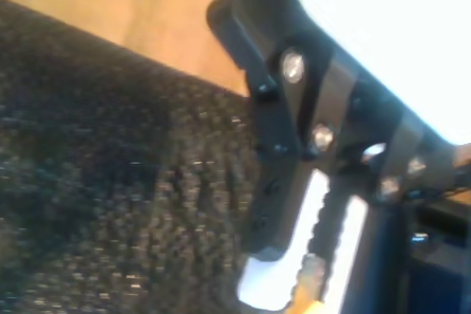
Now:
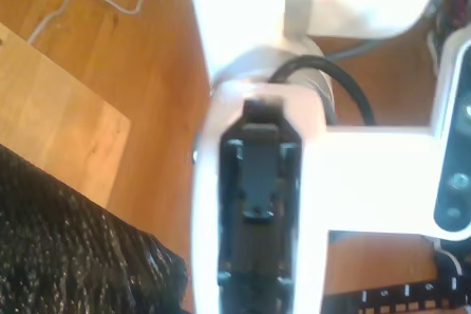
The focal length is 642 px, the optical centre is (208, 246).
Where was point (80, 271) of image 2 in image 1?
[236, 165]
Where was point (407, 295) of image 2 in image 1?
out of view
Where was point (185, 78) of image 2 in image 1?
out of view
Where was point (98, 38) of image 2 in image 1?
out of view
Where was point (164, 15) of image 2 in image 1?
out of view
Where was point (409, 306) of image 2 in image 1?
out of view
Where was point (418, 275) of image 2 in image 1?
out of view
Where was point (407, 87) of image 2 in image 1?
out of view
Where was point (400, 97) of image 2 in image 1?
out of view
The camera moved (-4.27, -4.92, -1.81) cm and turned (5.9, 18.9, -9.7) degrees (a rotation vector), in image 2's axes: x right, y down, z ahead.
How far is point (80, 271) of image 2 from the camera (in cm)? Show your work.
Same point in image 1: (236, 165)
Lens distortion: small
Without the rotation = (236, 165) rotated by (-5.9, -18.9, 9.7) degrees = (29, 218)
Disparity in y = 218 - 271 = -53 px
Pixels from centre = 218 - 246 = -28 px
Depth = (focal length × move down - pixels from centre × move ahead) / disparity = (642 × (-4.92) - (-28) × (-1.81)) / (-53) = (-3158.64 - 50.68) / (-53) = -3209.32 / (-53) = 60.6 cm
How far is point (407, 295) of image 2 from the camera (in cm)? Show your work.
Same point in image 1: out of view, so can't triangulate
Estimated depth ≈ 60.0 cm
